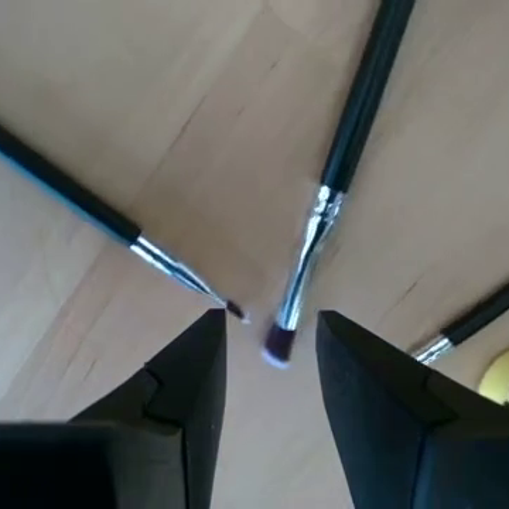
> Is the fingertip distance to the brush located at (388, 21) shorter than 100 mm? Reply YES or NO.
YES
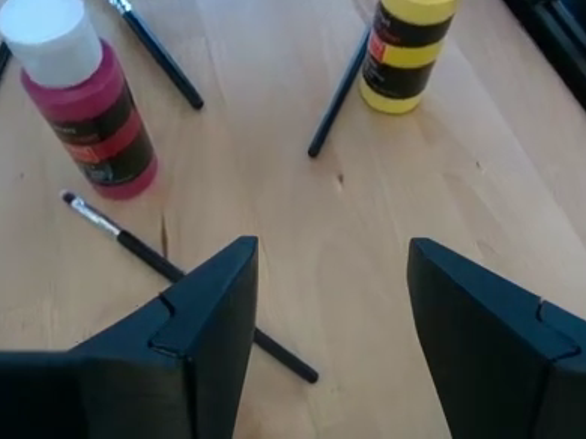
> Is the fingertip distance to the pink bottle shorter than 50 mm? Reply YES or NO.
NO
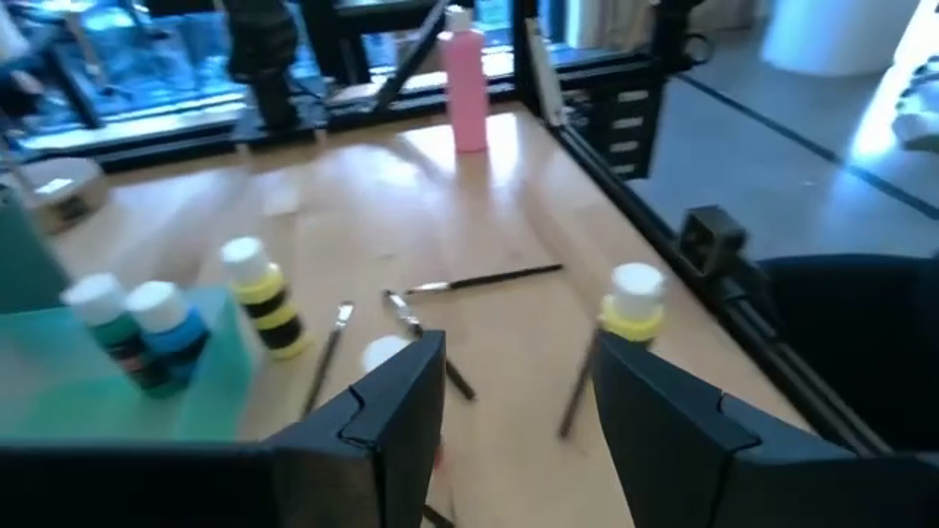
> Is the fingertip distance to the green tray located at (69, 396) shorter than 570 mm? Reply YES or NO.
YES
